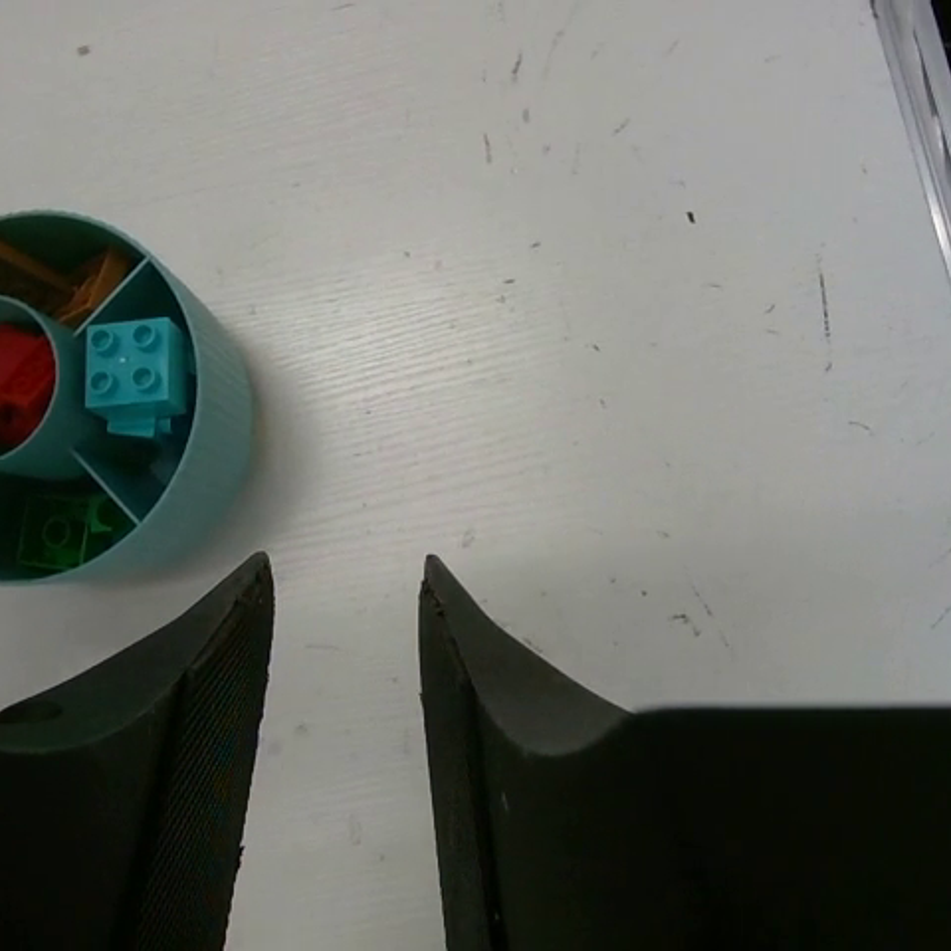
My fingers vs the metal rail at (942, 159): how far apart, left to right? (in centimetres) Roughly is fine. Laterally, the metal rail at (942, 159) lies away from the gripper tips by 26 cm to the right.
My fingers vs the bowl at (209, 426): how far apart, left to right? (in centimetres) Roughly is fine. Laterally, the bowl at (209, 426) lies away from the gripper tips by 6 cm to the left.
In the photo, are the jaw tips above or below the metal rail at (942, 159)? The jaw tips appear below the metal rail at (942, 159) in the photo.
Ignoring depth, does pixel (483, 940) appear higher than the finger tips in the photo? No.
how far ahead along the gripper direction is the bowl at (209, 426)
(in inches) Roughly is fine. The approach depth from the fingertips to the bowl at (209, 426) is about 5 in.
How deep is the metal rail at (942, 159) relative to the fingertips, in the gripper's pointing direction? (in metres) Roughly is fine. The approach depth from the fingertips to the metal rail at (942, 159) is about 0.26 m.
